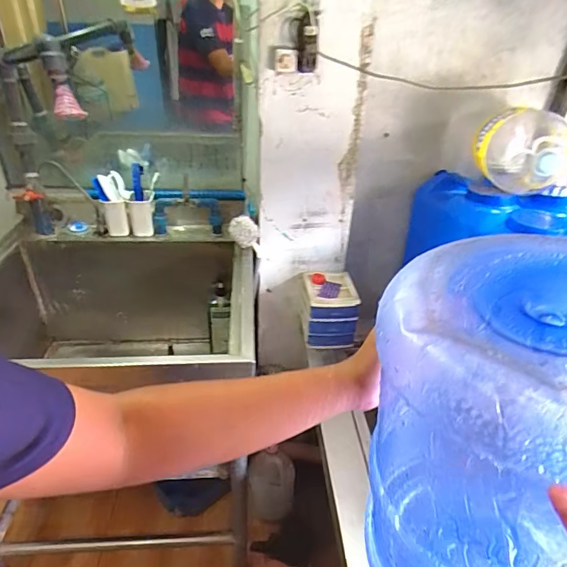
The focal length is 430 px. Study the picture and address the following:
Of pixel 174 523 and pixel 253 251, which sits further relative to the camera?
pixel 174 523

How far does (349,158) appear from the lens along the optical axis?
3.605ft

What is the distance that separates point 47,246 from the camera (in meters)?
1.223

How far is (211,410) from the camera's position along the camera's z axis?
1.366 ft

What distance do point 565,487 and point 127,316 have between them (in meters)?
1.303

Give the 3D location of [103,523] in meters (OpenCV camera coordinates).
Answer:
(-0.555, 0.740, 1.340)

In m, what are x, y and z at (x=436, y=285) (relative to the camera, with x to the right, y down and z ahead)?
(0.125, 0.001, 0.356)

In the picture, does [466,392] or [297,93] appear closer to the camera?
[466,392]

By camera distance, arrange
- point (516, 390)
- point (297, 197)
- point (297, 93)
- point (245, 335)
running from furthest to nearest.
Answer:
point (245, 335), point (297, 197), point (297, 93), point (516, 390)

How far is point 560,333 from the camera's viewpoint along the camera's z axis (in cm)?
30.9

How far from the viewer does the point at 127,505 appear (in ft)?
4.453

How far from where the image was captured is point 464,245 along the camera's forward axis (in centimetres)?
40.6

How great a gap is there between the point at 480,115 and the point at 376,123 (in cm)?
34.4

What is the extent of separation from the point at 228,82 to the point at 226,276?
119.3cm

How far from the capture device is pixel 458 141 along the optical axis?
1332 mm

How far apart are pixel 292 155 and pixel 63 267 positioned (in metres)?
0.732

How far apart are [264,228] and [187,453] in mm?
827

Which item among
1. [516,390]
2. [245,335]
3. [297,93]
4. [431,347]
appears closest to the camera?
[516,390]

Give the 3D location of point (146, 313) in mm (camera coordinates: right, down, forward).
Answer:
(-433, 94, 1373)

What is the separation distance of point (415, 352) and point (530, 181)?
3.384 feet

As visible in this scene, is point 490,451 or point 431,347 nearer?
point 490,451

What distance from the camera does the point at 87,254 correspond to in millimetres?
1234

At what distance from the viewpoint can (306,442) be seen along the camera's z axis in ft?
4.964
